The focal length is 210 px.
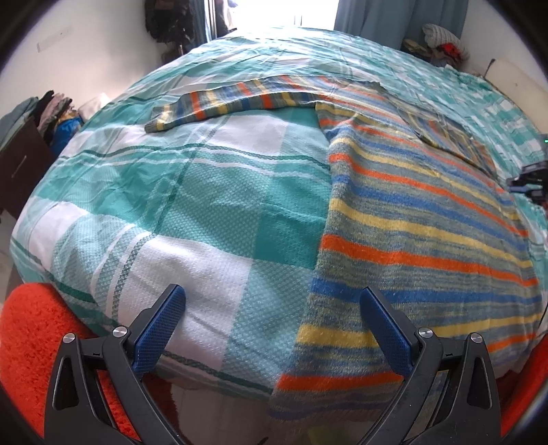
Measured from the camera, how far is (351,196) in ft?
0.47

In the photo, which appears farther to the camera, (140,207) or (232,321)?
(140,207)

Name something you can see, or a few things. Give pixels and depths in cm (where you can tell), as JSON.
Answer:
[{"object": "bed", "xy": [191, 191], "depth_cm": 15.3}, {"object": "striped knit sweater", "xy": [421, 219], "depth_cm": 13.8}, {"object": "orange rug", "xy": [37, 329]}]

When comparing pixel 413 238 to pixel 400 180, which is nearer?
pixel 413 238

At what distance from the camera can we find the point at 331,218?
130 millimetres

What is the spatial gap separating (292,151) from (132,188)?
0.495 ft

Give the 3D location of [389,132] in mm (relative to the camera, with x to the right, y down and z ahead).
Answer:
(144, -116, 211)

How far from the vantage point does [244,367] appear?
0.09 metres

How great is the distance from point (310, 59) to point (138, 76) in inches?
77.82

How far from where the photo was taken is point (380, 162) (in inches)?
6.82

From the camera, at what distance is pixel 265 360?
0.10 meters

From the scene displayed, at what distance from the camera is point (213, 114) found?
9.00 inches

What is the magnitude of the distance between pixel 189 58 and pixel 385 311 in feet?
2.17

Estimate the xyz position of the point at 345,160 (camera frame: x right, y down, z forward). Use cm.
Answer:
(6.1, -5.5, 16.0)

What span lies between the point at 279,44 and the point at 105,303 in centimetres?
74.7

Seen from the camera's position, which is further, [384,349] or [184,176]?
[184,176]

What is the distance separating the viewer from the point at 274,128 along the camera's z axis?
0.20 meters

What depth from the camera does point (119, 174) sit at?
0.17 m
